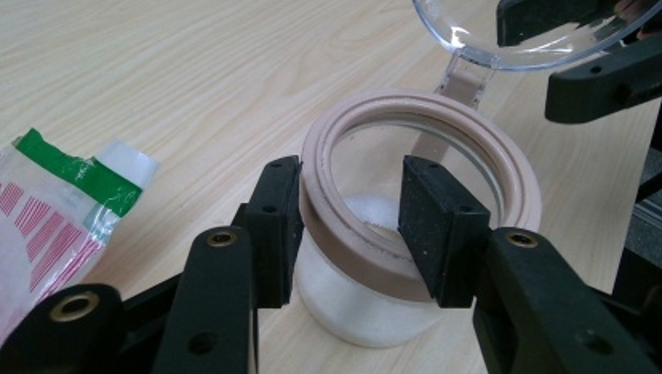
Q: Does point (159,250) sit beyond the 10 centimetres mark from the camera?
A: yes
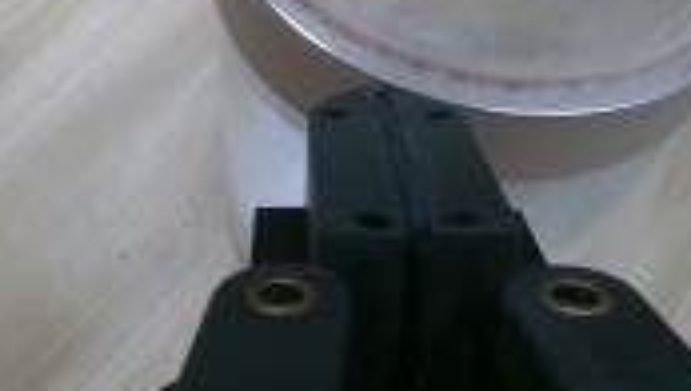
Q: Does point (37,101) sit beyond the 10 centimetres mark from the camera?
A: yes
